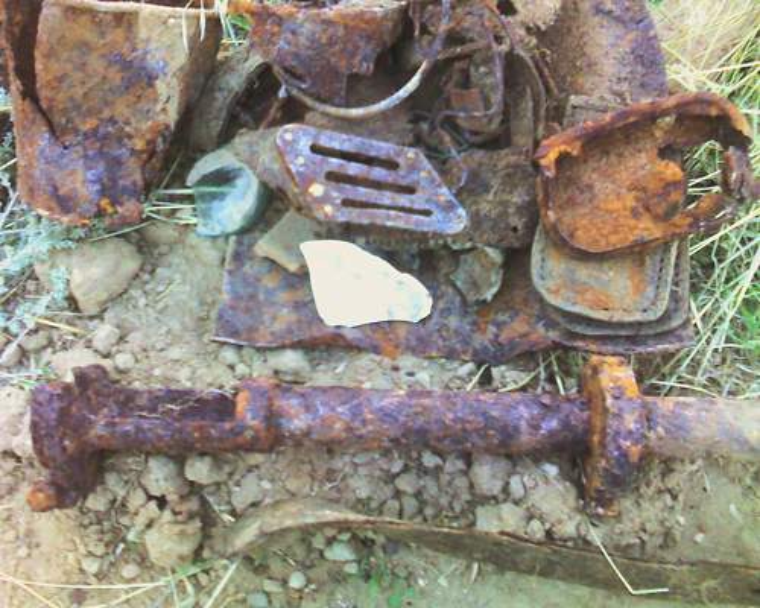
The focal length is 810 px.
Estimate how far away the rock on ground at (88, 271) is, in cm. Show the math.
Endpoints: (72, 299), (134, 245)
Physical size ≈ 4.8 cm
Size in the image = √((134 − 72)² + (299 − 245)²) = 82 px
Depth = focal length × physical size / size in the image = 810 × 4.8 / 82 = 47.4 cm
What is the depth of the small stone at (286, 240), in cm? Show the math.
Endpoints: (301, 213), (276, 263)
Physical size ≈ 3.2 cm
Size in the image = √((301 − 276)² + (263 − 213)²) = 56 px
Depth = focal length × physical size / size in the image = 810 × 3.2 / 56 = 46.3 cm
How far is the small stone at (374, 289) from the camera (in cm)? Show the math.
Endpoints: (311, 291), (429, 291)
Physical size ≈ 6.7 cm
Size in the image = 429 − 311 = 118 px
Depth = focal length × physical size / size in the image = 810 × 6.7 / 118 = 46.0 cm
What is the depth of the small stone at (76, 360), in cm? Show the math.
Endpoints: (53, 372), (109, 359)
Physical size ≈ 3.2 cm
Size in the image = √((109 − 53)² + (372 − 359)²) = 57 px
Depth = focal length × physical size / size in the image = 810 × 3.2 / 57 = 45.5 cm
